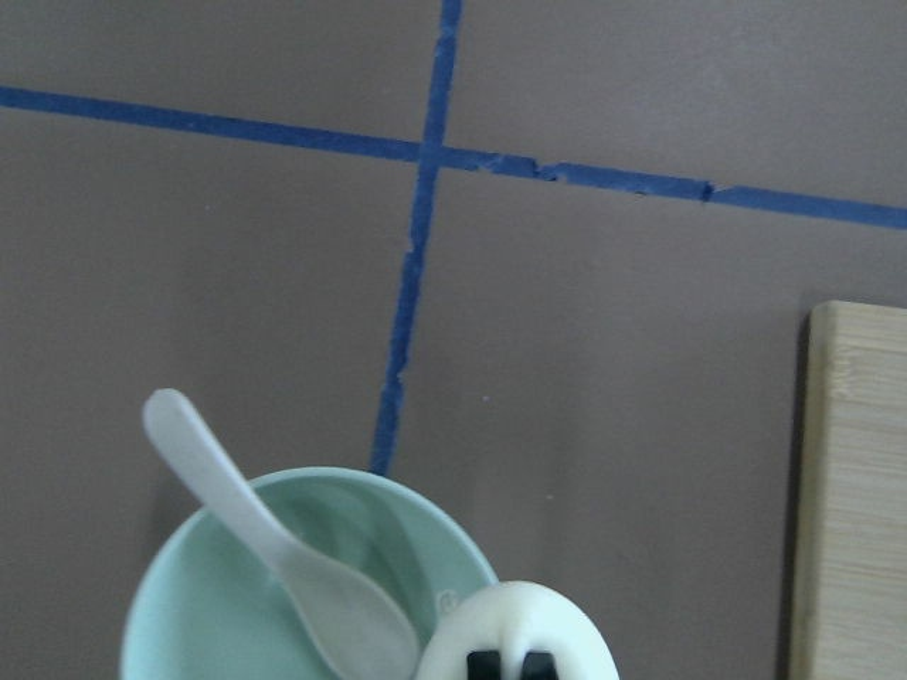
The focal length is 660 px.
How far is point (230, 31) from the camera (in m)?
0.314
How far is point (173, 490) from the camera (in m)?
0.288
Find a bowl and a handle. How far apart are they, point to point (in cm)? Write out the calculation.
Bowl: at (213, 616), depth: about 25.9 cm
Handle: at (262, 527), depth: about 25.4 cm
Gap in the image plane: about 4.2 cm
Depth gap = 25.9 - 25.4 = 0.5 cm
Distance = sqrt(gap in the image plane^2 + depth gap^2) = sqrt(4.2^2 + 0.5^2) = 4.2 cm
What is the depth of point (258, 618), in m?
0.268
